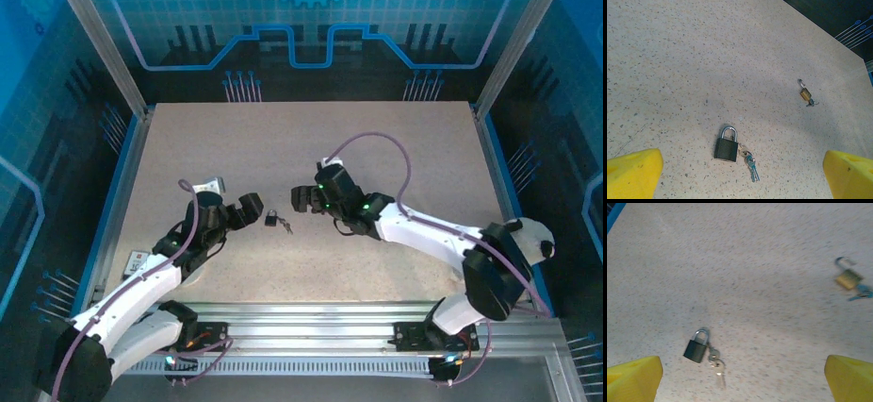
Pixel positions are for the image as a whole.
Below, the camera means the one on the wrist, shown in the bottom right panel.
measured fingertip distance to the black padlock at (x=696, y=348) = 17.8 cm.
